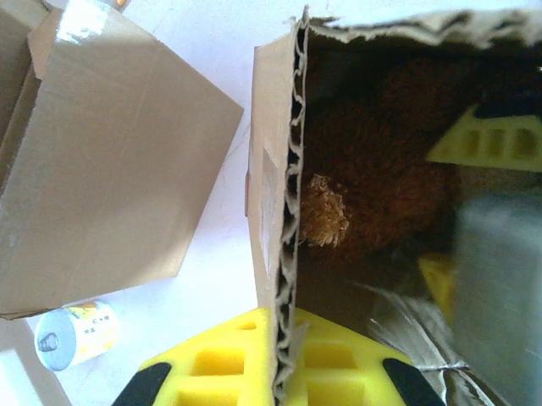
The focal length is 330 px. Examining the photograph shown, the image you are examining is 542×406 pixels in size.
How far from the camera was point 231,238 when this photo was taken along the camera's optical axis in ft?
1.32

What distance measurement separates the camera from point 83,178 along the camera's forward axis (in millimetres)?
246

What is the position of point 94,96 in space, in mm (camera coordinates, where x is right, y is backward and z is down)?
(-124, -230, -74)

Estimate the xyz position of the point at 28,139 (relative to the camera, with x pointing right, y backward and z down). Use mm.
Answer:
(-153, -207, -39)

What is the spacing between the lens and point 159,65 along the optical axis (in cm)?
26.5

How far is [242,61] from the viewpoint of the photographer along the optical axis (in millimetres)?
416

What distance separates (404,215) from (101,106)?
0.713 feet

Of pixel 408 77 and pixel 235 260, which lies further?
pixel 235 260

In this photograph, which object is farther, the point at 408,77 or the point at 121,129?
the point at 121,129

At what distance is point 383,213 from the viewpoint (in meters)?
0.19

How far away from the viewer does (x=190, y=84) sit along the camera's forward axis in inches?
11.95

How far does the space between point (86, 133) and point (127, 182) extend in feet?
0.19

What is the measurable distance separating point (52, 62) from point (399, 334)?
0.26m

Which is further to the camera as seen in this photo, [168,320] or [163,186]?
[168,320]

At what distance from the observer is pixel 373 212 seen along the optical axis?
0.19m

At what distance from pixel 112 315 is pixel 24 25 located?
0.35m

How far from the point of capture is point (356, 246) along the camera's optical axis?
0.651 ft

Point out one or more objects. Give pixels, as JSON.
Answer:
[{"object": "brown corrugated cardboard box", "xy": [267, 169]}]
